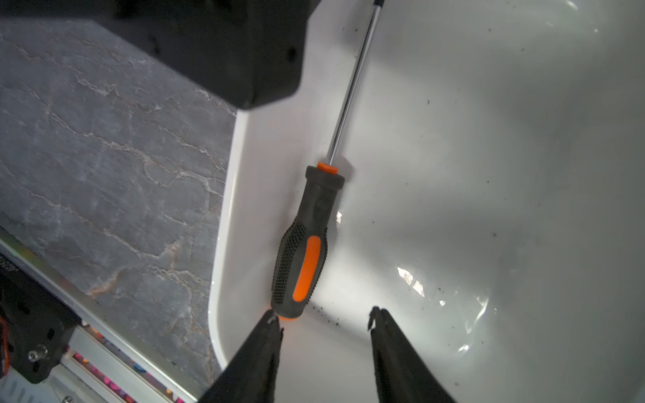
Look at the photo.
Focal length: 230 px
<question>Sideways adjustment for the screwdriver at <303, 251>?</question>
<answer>left by 13 mm</answer>
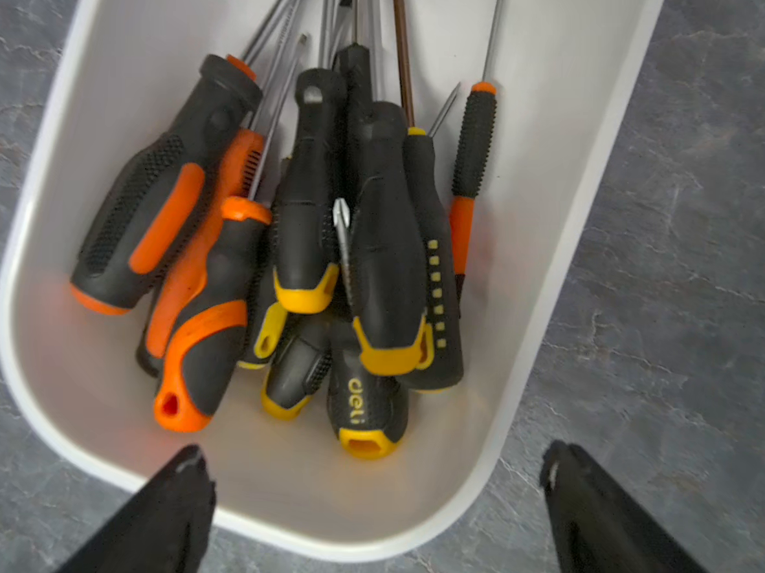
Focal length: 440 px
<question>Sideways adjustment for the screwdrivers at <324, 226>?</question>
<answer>left by 19 mm</answer>
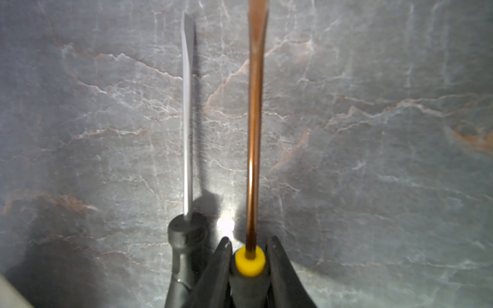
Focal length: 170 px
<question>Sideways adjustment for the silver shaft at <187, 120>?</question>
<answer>left by 33 mm</answer>
